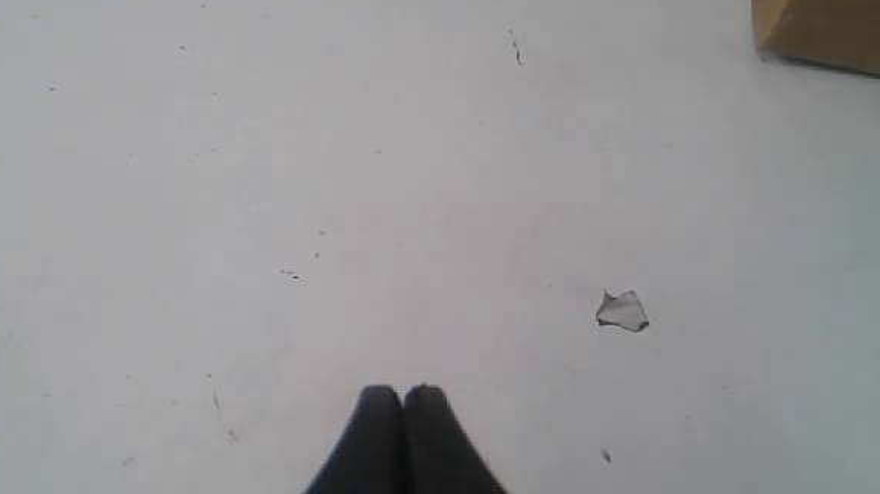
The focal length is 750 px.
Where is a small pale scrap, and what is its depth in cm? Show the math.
Position in the image: (622, 312)
Endpoints: (598, 312), (645, 312)
Apparent span = 645 - 598 = 47 px
Actual span ~ 2.0 cm
Distance = focal length * actual span / apparent span = 750 * 2.0 / 47 = 31.9 cm
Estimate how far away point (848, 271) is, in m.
0.332
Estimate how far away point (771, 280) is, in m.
0.327
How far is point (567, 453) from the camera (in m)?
0.262
